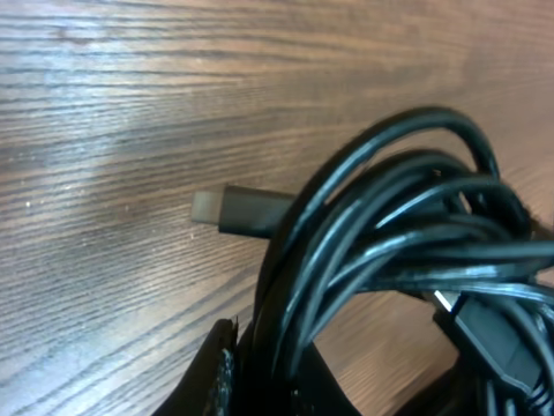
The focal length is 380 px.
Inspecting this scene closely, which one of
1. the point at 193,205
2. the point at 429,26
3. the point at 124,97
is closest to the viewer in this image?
the point at 124,97

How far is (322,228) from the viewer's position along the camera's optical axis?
0.253 feet

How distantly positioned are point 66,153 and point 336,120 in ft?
0.542

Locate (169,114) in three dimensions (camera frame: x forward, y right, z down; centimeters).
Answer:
(18.7, -5.4, -4.7)

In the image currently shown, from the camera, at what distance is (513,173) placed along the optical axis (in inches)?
16.66

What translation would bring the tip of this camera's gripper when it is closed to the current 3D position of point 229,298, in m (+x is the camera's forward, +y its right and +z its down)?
(0.131, -0.026, 0.021)

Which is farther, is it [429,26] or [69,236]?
[429,26]

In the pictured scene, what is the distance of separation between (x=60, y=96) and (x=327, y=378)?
0.157m

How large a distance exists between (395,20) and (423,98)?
67mm

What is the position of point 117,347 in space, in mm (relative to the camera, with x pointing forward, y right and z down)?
(190, -83, 72)

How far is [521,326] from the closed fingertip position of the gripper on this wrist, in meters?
0.083

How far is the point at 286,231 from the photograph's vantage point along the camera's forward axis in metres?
0.079

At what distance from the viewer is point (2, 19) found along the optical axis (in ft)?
0.464

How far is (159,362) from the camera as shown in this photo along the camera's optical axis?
0.206m

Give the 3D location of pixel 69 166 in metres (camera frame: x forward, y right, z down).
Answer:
(0.164, -0.092, -0.018)

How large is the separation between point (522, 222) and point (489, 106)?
1.037 feet

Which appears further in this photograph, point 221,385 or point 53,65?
point 53,65

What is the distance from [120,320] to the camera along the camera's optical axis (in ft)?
0.620

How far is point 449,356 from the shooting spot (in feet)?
1.327

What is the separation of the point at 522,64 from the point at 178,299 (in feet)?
1.363

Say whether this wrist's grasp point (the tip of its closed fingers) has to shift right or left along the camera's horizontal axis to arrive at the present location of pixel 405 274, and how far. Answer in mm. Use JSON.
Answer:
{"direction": "right", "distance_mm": 33}

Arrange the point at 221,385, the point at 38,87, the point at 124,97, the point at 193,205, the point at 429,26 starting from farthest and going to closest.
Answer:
the point at 429,26 > the point at 193,205 > the point at 124,97 > the point at 38,87 > the point at 221,385

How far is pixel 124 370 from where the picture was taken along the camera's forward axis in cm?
19.4

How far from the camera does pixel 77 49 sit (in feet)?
0.519

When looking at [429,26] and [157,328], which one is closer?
[157,328]

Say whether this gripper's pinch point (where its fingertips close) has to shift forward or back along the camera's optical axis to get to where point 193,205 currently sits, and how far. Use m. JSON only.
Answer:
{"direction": "forward", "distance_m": 0.106}

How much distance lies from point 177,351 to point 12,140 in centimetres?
13.6
